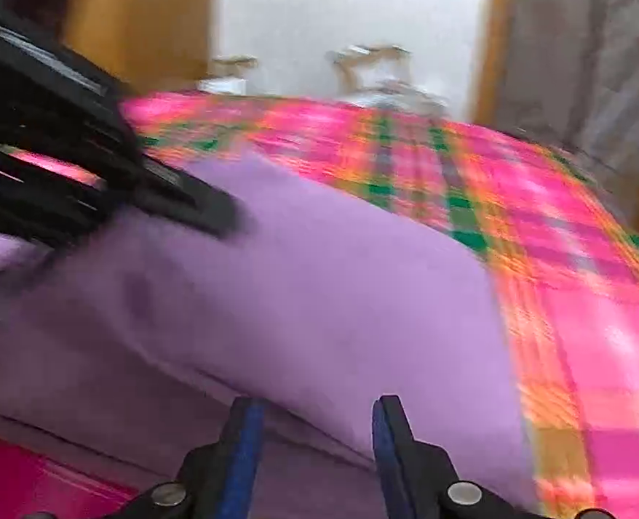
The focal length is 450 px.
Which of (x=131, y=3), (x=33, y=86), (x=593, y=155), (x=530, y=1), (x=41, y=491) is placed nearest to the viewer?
(x=33, y=86)

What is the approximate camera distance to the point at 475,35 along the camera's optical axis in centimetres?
129.6

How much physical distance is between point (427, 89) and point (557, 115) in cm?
61.1

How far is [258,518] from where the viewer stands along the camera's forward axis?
0.143 metres

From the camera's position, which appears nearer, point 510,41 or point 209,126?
point 209,126

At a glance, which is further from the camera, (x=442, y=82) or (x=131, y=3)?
(x=442, y=82)

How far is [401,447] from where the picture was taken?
91 mm

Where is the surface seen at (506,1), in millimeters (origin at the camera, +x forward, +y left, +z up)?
(1193, -605, 859)

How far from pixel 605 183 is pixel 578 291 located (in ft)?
5.670

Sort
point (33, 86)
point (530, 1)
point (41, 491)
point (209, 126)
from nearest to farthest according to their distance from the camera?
point (33, 86) < point (41, 491) < point (209, 126) < point (530, 1)

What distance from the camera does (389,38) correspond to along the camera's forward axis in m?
1.385

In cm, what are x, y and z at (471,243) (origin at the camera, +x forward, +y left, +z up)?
(34.3, -12.2, 1.4)

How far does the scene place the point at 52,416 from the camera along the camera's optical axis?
0.162m

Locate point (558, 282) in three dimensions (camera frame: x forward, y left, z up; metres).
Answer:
(0.304, -0.181, -0.015)

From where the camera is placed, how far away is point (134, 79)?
116.0 cm

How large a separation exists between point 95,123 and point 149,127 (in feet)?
1.643

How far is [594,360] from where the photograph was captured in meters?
0.231

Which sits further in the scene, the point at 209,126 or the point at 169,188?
the point at 209,126

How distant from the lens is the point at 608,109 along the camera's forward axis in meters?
1.478

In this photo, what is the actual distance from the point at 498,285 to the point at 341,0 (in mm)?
1410

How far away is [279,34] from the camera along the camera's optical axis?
1482 mm

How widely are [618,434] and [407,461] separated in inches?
6.84

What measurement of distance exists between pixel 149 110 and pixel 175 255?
0.608 metres
